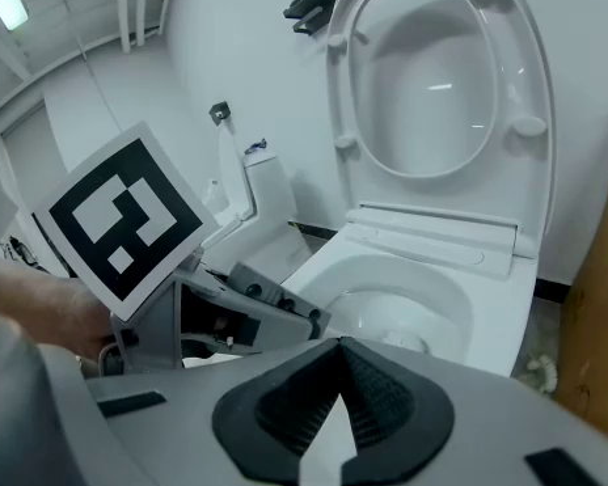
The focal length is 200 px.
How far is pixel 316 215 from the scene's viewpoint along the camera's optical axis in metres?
1.23

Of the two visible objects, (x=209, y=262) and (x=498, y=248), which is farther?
(x=209, y=262)

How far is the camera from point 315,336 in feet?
0.57

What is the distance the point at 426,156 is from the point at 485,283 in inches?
9.19

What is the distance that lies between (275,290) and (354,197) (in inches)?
13.02

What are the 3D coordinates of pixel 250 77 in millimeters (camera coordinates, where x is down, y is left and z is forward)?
(-932, 338, 944)

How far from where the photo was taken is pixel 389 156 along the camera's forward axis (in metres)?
0.34

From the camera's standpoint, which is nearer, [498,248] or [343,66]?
[498,248]

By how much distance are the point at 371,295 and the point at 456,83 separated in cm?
42.7

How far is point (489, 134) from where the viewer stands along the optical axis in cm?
15.9

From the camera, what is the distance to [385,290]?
382mm

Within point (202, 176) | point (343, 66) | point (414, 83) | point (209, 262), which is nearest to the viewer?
point (414, 83)

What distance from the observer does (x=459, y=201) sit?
24.4 centimetres

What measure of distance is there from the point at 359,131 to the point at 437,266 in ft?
0.89

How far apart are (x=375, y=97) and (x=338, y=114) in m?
0.08

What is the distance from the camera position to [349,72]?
282 millimetres

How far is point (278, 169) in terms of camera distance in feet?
3.00

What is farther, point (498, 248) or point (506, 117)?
point (498, 248)

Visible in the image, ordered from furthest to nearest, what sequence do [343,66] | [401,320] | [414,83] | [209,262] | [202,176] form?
[202,176], [209,262], [401,320], [343,66], [414,83]

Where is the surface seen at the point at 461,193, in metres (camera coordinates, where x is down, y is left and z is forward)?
(-0.077, -0.234, 0.234)

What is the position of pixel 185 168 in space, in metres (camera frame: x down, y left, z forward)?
(-0.876, 1.442, 2.191)

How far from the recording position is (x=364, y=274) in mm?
376

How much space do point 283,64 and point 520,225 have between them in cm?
104.9
